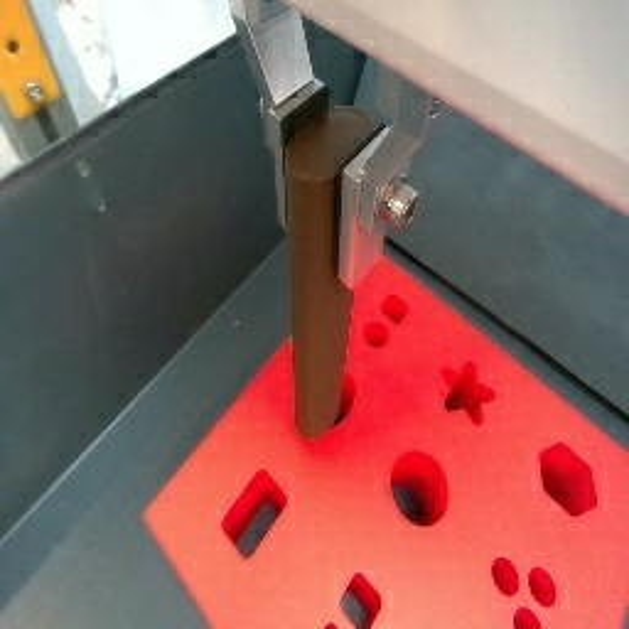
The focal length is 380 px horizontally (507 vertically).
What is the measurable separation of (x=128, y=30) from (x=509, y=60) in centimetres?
31.0

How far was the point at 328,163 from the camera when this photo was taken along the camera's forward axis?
114mm

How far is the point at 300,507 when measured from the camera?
0.752ft

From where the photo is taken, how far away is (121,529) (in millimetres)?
266

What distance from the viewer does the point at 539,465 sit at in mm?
244

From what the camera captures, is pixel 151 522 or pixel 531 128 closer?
pixel 531 128

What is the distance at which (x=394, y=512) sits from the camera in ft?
0.75

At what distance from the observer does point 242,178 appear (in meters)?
0.34

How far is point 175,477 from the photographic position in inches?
9.27

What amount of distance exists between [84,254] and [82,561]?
0.510 feet

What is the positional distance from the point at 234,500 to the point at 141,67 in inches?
10.17

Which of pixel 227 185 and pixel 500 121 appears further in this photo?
pixel 227 185

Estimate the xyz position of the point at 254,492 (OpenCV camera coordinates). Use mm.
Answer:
(-34, 86, 247)

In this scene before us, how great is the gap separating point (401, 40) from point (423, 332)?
0.23m

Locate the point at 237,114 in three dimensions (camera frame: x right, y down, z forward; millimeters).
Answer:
(-57, -123, 312)

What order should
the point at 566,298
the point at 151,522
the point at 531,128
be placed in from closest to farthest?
1. the point at 531,128
2. the point at 151,522
3. the point at 566,298

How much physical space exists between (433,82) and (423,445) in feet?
0.67

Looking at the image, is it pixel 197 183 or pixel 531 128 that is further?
pixel 197 183

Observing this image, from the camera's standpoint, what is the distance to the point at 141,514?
271mm

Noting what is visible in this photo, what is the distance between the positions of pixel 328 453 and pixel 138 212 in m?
0.18

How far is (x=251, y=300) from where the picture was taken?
362 millimetres

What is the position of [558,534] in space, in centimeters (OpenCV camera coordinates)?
(14.9, 9.8, 22.5)

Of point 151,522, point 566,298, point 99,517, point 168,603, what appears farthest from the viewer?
point 566,298
